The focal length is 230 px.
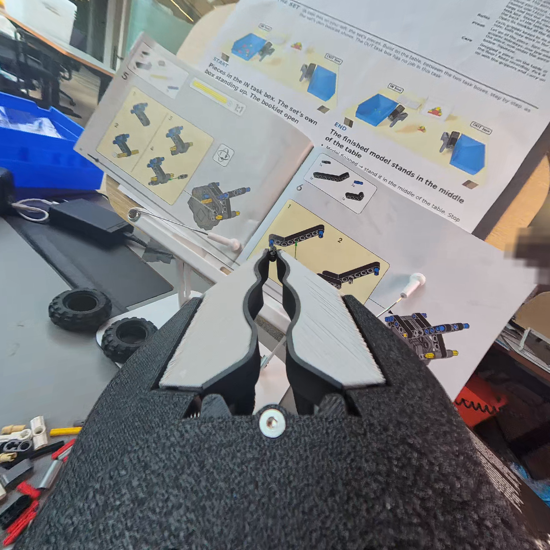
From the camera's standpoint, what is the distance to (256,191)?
19.7 centimetres

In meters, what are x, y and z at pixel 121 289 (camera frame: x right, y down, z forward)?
(-0.225, 0.021, 0.340)

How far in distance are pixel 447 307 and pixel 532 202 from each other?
100mm

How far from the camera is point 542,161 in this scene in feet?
0.562

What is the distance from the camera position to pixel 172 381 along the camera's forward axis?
6.4cm

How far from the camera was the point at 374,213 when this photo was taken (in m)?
0.184

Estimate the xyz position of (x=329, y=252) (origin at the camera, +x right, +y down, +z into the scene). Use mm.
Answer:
(44, -18, 186)

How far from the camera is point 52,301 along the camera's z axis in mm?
257

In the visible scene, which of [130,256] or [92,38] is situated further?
[92,38]

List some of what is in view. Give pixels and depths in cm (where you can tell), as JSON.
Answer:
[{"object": "small black pin", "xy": [272, 256]}, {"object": "open instruction booklet", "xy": [333, 267], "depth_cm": 18.5}, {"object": "blue bin", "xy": [36, 143], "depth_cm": 39.6}]

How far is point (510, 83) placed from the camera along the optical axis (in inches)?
7.05

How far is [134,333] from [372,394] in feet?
0.962

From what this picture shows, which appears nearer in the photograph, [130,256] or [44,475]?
[44,475]

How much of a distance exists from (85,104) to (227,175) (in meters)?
5.430

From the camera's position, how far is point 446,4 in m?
0.193

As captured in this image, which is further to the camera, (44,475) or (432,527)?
(44,475)

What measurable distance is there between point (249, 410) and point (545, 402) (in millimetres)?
1920

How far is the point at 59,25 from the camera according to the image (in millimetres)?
2719
